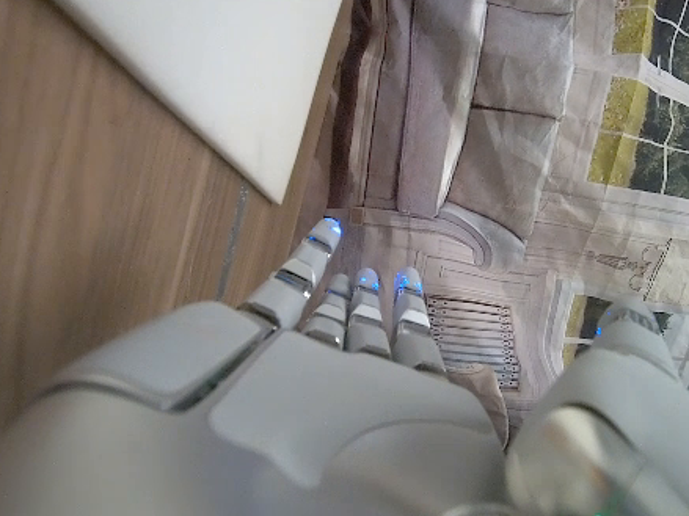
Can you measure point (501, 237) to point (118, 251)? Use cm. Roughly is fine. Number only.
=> 54
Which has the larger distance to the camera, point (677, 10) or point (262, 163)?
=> point (677, 10)
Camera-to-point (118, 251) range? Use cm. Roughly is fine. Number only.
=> 21
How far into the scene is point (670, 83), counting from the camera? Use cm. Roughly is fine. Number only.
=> 50
